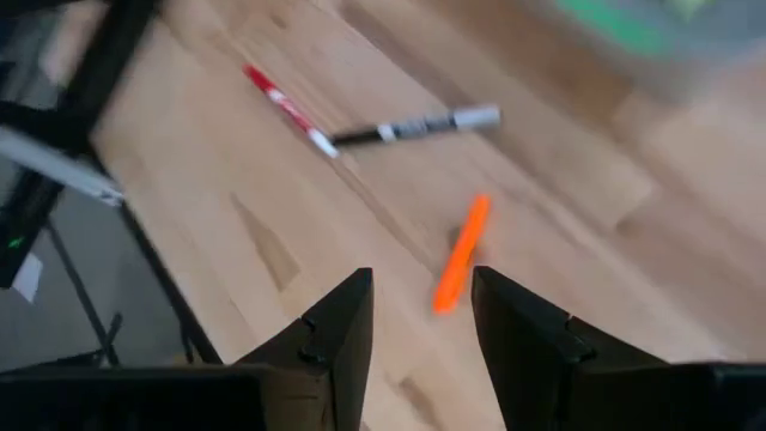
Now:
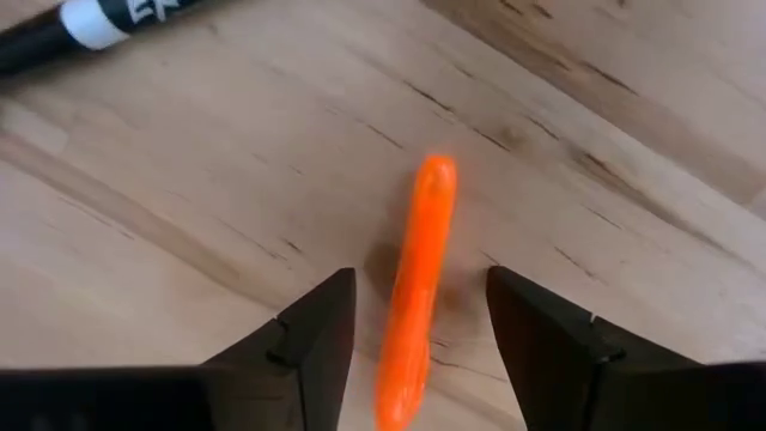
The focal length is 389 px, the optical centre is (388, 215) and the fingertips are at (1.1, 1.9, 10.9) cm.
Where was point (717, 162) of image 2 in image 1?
[590, 218]
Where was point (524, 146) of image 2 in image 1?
[519, 199]
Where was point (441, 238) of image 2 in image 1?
[479, 226]
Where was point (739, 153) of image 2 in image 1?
[598, 216]
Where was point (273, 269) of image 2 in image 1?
[414, 233]
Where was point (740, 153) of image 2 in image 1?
[599, 216]
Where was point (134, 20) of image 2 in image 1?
[401, 135]
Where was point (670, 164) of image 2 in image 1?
[572, 215]
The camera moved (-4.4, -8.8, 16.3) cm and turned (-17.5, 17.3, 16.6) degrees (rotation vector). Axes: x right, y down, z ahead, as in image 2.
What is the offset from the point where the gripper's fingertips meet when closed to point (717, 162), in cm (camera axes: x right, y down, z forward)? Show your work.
Match in image 1: (590, 218)
Lens distortion: small
Corrected for the turn = (590, 218) rotated by (17.5, -17.3, -16.6) degrees = (442, 62)
Parallax in x = 442 - 717 = -275 px
Pixels from centre = 442 - 388 = 54 px
Depth = (focal length * move right - pixels from centre * move ahead) / parallax = (389 * (-4.4) - 54 * 16.3) / (-275) = (-1711.6 - 880.2) / (-275) = -2591.8 / (-275) = 9.4 cm
Right of the camera = (x - centre x) * depth / focal length = (717 - 388) * 9.4 / 389 = 8.0 cm
Down from the camera = (y - centre y) * depth / focal length = (162 - 215) * 9.4 / 389 = -1.3 cm
Offset = (right, down, depth) - fingertips = (8.0, -1.3, 9.4) - (1.1, 1.9, 10.9) = (6.9, -3.2, -1.5) cm
Would the fingertips close on that exact spot? no
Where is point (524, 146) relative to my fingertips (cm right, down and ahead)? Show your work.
Match in image 1: (519, 199)
Lens distortion: small
Corrected for the turn = (519, 199) rotated by (17.5, -17.3, -16.6) degrees = (375, 58)
Parallax in x = 375 - 524 = -149 px
Pixels from centre = 375 - 388 = -13 px
Depth = (focal length * move right - pixels from centre * move ahead) / parallax = (389 * (-4.4) - (-13) * 16.3) / (-149) = (-1711.6 - (-211.9)) / (-149) = -1499.7 / (-149) = 10.1 cm
Right of the camera = (x - centre x) * depth / focal length = (524 - 388) * 10.1 / 389 = 3.5 cm
Down from the camera = (y - centre y) * depth / focal length = (146 - 215) * 10.1 / 389 = -1.8 cm
Offset = (right, down, depth) - fingertips = (3.5, -1.8, 10.1) - (1.1, 1.9, 10.9) = (2.4, -3.7, -0.8) cm
Would the fingertips close on that exact spot? no
